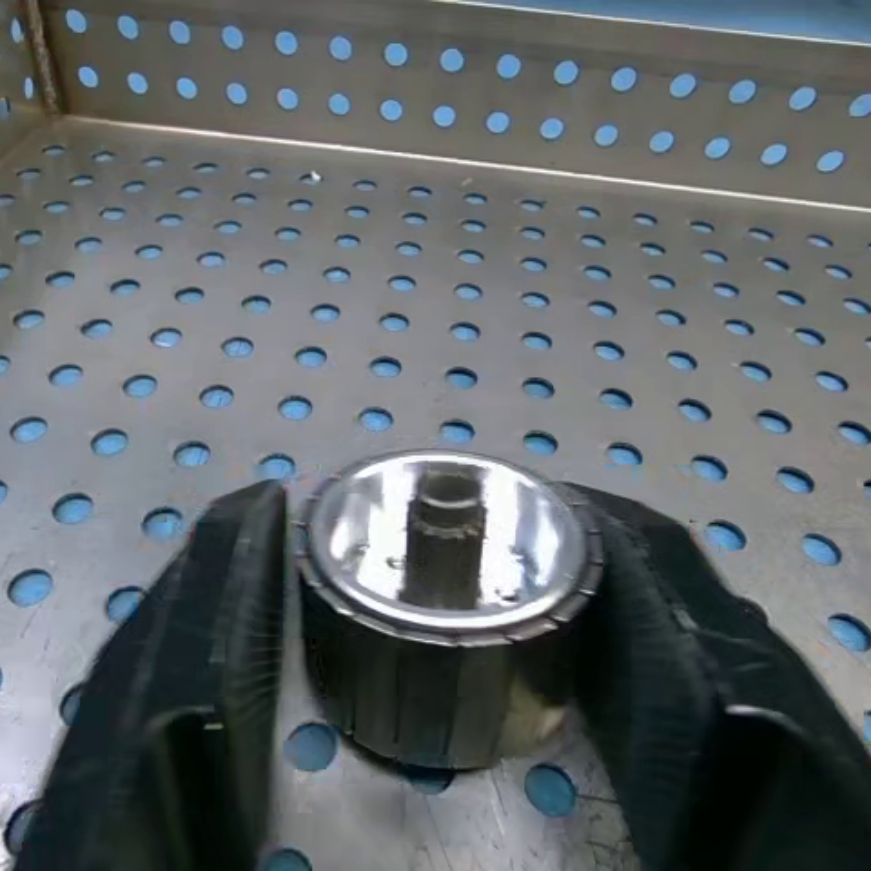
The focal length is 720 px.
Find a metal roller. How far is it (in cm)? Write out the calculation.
Position in the image: (452, 567)
Edges: (424, 764), (464, 455)
Size in the image = sqrt((464 - 424)^2 + (764 - 455)^2) = 312 px
Real size ≈ 4.0 cm
Depth = focal length * real size / size in the image = 720 * 4.0 / 312 = 9.2 cm
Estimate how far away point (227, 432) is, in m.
0.14
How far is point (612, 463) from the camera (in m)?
0.13
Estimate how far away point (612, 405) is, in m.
0.14
